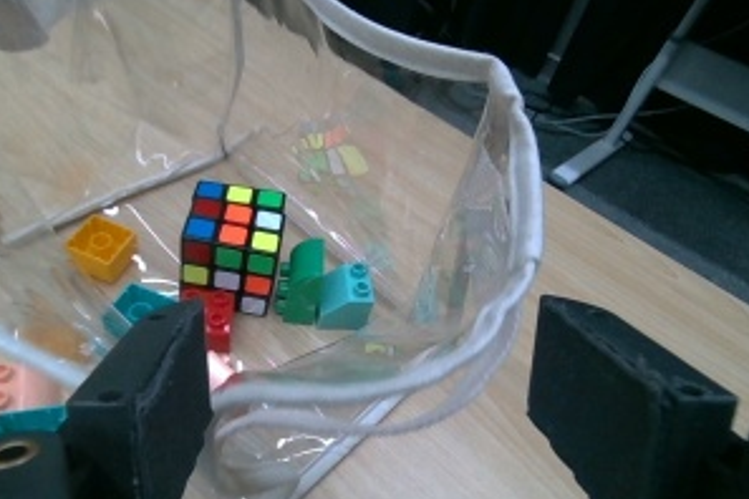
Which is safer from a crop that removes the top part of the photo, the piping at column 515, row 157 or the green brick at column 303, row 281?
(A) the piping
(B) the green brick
B
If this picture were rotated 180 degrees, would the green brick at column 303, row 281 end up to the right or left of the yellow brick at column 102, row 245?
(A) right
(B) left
B
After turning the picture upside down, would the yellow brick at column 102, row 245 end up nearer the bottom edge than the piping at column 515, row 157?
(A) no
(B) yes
A
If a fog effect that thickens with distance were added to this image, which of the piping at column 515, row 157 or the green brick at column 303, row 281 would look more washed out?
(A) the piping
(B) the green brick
B
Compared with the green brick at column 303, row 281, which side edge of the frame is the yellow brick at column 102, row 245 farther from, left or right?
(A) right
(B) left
A
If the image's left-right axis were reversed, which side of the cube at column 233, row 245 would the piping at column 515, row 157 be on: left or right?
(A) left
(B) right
A
